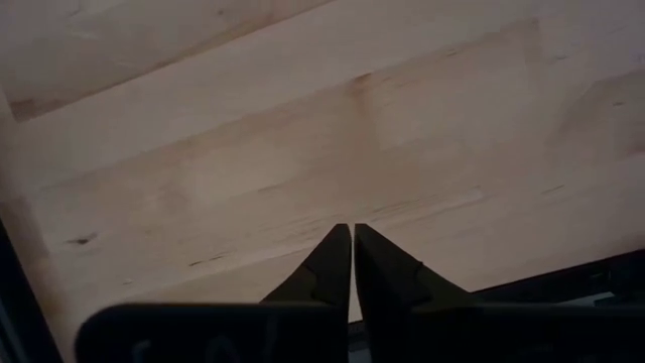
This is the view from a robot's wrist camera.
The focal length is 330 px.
Along the camera's viewing axis, the spot at (x=279, y=196) is 0.212 meters out.
The range from the camera to the spot at (x=164, y=282) is 0.230 meters.
For the spot at (x=305, y=113) versus the spot at (x=191, y=312), the deeper object is the spot at (x=305, y=113).
The camera is separated from the spot at (x=422, y=271) by 0.071 meters.
